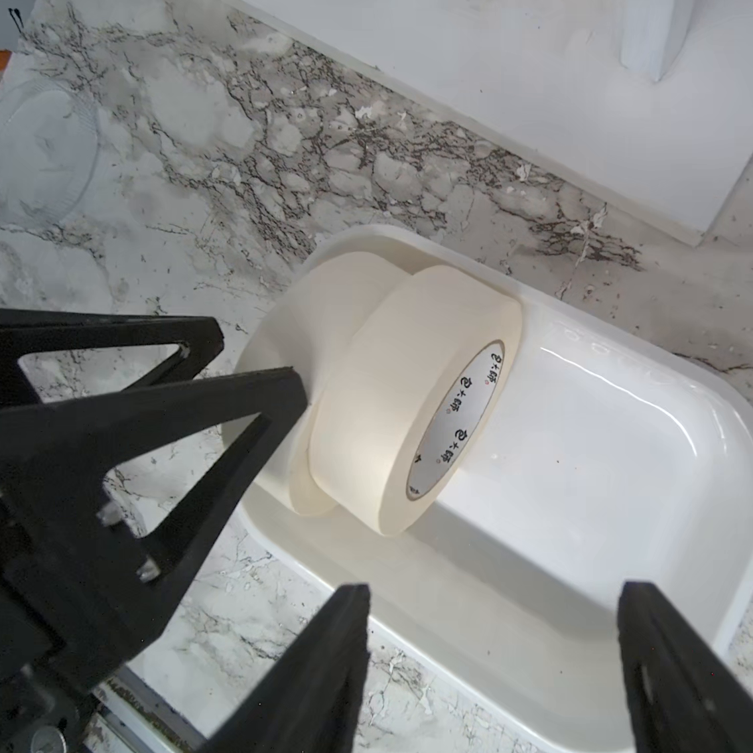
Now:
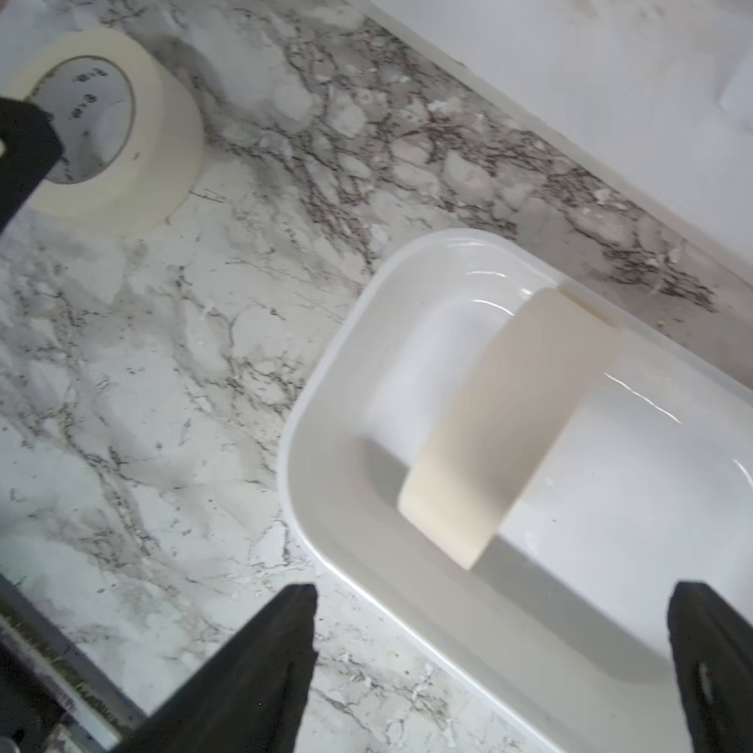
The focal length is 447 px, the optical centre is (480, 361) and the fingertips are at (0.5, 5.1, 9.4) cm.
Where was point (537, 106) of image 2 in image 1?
[447, 96]
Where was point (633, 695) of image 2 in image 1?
[579, 650]
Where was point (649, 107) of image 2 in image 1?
[554, 78]
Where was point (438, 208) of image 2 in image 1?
[372, 209]
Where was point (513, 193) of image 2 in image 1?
[439, 183]
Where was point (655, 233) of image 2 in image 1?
[578, 200]
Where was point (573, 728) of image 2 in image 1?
[526, 693]
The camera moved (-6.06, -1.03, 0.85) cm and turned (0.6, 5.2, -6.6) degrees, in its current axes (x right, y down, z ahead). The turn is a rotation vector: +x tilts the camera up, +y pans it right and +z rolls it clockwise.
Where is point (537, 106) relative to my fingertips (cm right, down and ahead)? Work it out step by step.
In image 1: (447, 96)
Lens distortion: small
With the camera's turn undone = (447, 96) rotated by (-0.6, -5.2, 6.6) degrees = (437, 96)
Shift in x = 437 - 537 = -100 px
Pixels from centre = 437 - 480 = -43 px
Depth = (focal length * move right - pixels from centre * move ahead) / shift = (447 * (-6.06) - (-43) * 0.85) / (-100) = (-2708.82 - (-36.55)) / (-100) = -2672.27 / (-100) = 26.7 cm
Right of the camera ~ 3.4 cm
Down from the camera ~ -14.2 cm
From the fingertips = (right, down, depth) - fingertips = (3.4, -14.2, 26.7) - (0.5, 5.1, 9.4) = (2.9, -19.3, 17.3) cm
Between the fingers? no
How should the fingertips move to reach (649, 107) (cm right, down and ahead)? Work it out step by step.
In image 1: (554, 78)
Lens distortion: small
With the camera's turn undone = (554, 78) rotated by (-0.6, -5.2, 6.6) degrees = (544, 96)
Shift in x = 544 - 649 = -105 px
Pixels from centre = 544 - 480 = 64 px
Depth = (focal length * move right - pixels from centre * move ahead) / shift = (447 * (-6.06) - 64 * 0.85) / (-105) = (-2708.82 - 54.4) / (-105) = -2763.22 / (-105) = 26.3 cm
Right of the camera ~ 10.0 cm
Down from the camera ~ -14.0 cm
From the fingertips = (right, down, depth) - fingertips = (10.0, -14.0, 26.3) - (0.5, 5.1, 9.4) = (9.5, -19.1, 16.9) cm
Between the fingers? no
